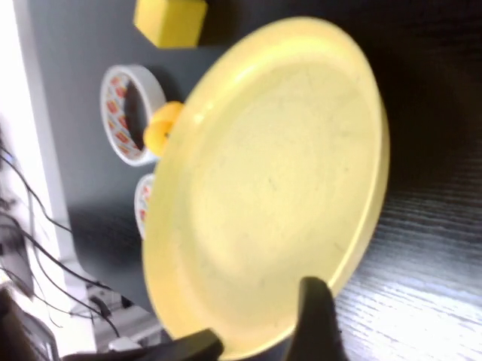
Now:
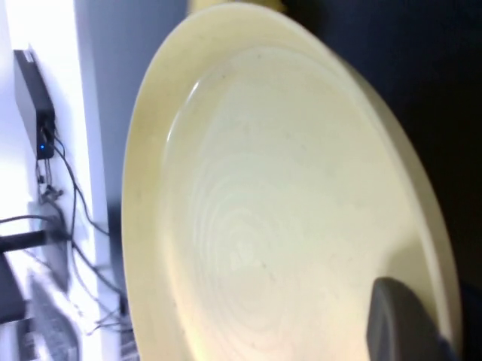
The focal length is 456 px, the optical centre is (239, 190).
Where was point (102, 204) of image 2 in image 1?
[59, 199]
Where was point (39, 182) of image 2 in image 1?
out of view
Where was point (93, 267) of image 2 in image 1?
[58, 262]
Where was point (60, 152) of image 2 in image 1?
[10, 162]
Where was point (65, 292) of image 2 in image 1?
[31, 296]
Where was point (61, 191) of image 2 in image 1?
[13, 200]
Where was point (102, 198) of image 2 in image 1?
[58, 193]
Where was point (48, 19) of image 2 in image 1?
out of view
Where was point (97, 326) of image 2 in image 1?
[69, 315]
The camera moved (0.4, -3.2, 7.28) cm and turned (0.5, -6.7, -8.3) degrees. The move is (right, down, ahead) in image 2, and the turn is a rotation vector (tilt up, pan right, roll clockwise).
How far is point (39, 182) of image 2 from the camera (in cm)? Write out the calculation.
In image 1: out of view, so can't triangulate
Depth by eye ~ 96.1 cm
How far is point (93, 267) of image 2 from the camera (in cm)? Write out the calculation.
In image 1: (58, 262)
Lens distortion: small
With the camera's turn undone = (58, 262) rotated by (-0.5, 6.7, 8.3) degrees = (109, 241)
Disparity in y = 241 - 267 = -26 px
Pixels from centre = 241 - 190 = 51 px
Depth = (focal length * move down - pixels from centre * move ahead) / disparity = (456 * (-3.2) - 51 * 7.28) / (-26) = (-1459.2 - 371.28) / (-26) = -1830.48 / (-26) = 70.4 cm
